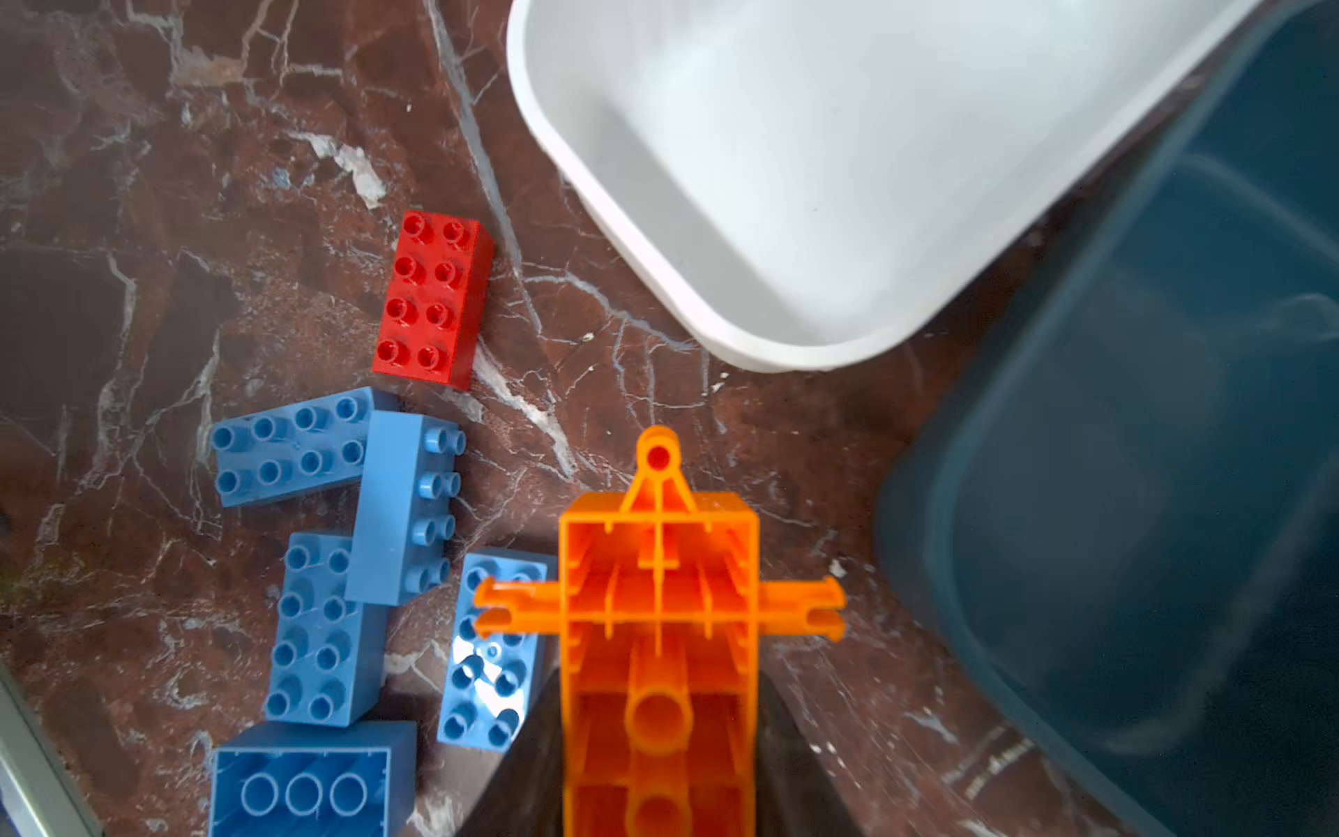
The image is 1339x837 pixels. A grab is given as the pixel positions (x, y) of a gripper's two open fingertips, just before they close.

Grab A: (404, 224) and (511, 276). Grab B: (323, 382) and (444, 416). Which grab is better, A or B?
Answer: A

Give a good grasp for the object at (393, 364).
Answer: [[379, 295], [502, 315]]

